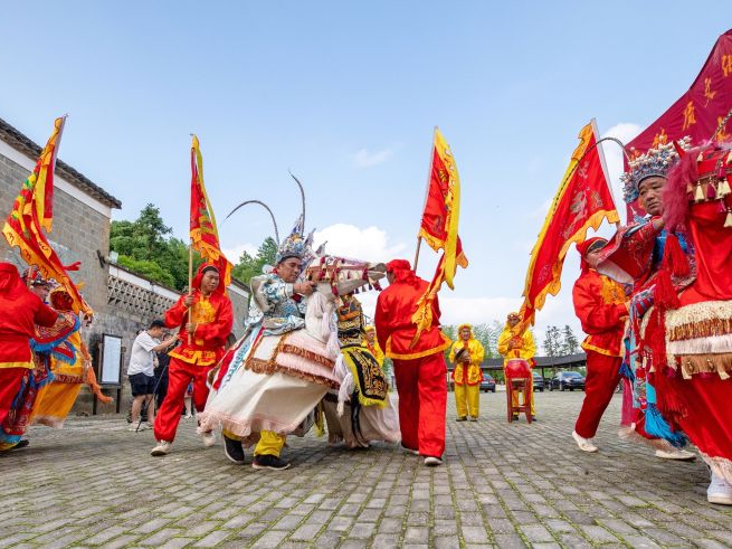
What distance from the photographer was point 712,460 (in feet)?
9.29

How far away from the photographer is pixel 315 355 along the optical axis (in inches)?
179

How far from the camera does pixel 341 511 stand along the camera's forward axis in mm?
2879

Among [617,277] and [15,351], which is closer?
[617,277]

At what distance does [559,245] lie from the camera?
14.8 ft

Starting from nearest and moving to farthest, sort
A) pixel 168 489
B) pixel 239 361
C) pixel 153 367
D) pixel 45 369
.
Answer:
pixel 168 489
pixel 239 361
pixel 45 369
pixel 153 367

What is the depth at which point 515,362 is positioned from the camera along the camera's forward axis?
9.27 meters

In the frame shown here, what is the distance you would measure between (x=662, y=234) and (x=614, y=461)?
203 cm

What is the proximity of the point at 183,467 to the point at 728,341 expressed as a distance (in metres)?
4.13

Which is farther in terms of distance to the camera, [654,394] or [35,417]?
[35,417]

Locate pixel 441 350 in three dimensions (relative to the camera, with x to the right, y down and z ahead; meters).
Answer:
(0.68, 0.68, 4.75)

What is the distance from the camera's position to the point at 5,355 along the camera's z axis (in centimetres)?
495

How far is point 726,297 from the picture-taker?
2.84 meters

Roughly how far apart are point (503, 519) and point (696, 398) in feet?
4.25

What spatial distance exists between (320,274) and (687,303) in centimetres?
301

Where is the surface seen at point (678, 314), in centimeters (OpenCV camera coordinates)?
(178, 23, 298)

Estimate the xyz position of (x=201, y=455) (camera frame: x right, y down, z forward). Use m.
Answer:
(-1.66, 1.83, 5.47)

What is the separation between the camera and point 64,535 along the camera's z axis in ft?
8.45

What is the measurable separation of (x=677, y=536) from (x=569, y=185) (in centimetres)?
298

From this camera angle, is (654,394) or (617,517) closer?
(617,517)

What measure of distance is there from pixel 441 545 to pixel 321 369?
241 cm

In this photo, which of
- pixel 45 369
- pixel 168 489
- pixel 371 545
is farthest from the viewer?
pixel 45 369

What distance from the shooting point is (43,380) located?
6.00 metres
